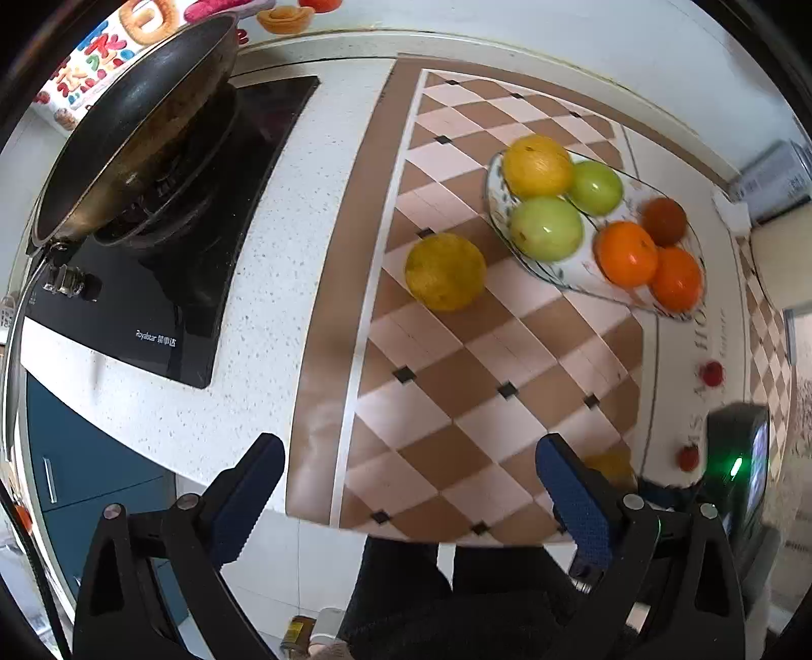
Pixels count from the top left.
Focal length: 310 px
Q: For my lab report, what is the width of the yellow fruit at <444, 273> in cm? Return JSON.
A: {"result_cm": 5.7}
